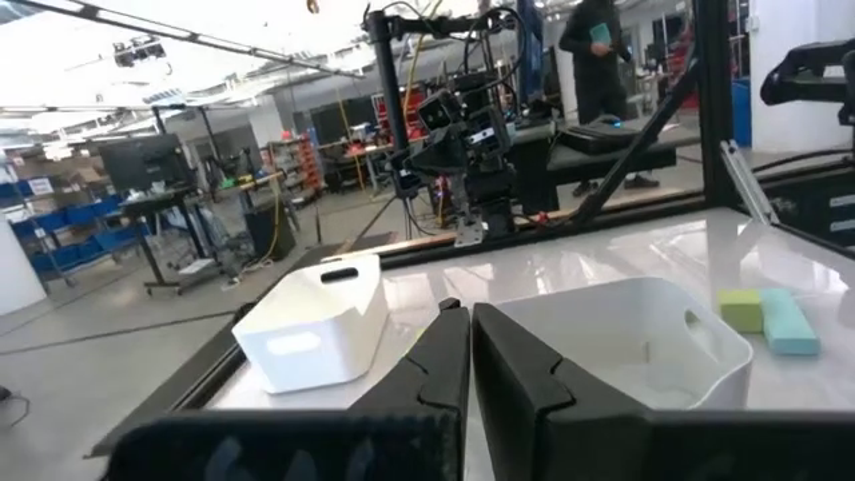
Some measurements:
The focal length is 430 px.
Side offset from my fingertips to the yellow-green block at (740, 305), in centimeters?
right: 25.8 centimeters
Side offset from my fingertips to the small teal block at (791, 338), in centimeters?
right: 25.9 centimeters
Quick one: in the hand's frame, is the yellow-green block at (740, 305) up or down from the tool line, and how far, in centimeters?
down: 12.2 centimeters
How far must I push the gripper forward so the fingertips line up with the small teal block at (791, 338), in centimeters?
18.1 centimeters
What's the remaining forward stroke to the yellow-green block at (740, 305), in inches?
9.3 inches
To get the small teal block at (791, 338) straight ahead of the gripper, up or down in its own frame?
down
